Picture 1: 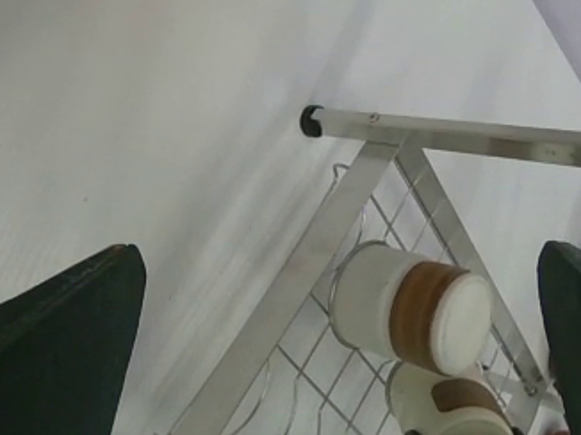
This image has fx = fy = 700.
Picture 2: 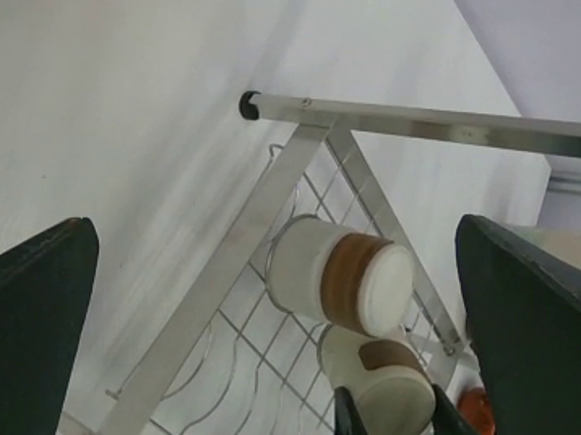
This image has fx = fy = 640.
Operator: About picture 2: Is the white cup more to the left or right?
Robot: right
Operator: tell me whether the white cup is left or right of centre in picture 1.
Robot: right
